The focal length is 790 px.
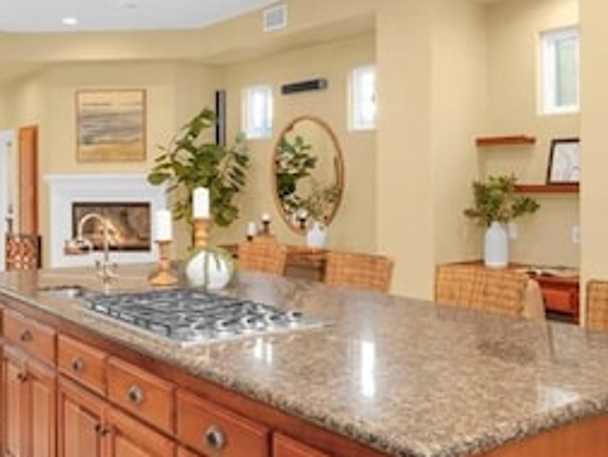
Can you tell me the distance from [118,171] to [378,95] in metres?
3.68

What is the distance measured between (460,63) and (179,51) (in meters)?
3.57

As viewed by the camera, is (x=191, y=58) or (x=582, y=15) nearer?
(x=582, y=15)

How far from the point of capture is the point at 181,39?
326 inches

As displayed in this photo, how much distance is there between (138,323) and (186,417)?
0.46 metres

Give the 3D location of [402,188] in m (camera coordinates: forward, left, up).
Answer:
(5.90, -0.74, 0.30)

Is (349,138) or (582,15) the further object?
(349,138)

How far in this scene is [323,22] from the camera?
6623 millimetres

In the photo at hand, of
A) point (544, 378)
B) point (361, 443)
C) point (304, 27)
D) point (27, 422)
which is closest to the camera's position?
point (361, 443)

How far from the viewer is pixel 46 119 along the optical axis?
348 inches

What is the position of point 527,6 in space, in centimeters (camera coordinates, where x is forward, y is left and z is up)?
(570, -163, 163)

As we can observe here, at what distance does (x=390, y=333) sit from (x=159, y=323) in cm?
72

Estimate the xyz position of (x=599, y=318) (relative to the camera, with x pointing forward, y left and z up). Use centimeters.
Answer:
(270, -101, -30)

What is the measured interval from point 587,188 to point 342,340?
7.61 feet

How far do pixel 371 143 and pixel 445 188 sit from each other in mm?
1420

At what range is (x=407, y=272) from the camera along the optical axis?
587cm

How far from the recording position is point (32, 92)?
9706 mm

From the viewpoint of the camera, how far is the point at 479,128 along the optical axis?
234 inches

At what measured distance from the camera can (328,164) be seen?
739 cm

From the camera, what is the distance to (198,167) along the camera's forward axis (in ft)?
26.7

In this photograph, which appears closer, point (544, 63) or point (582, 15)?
point (582, 15)

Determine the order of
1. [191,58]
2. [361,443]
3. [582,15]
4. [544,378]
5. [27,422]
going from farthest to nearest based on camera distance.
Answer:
[191,58]
[582,15]
[27,422]
[544,378]
[361,443]

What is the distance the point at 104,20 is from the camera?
7.88 m
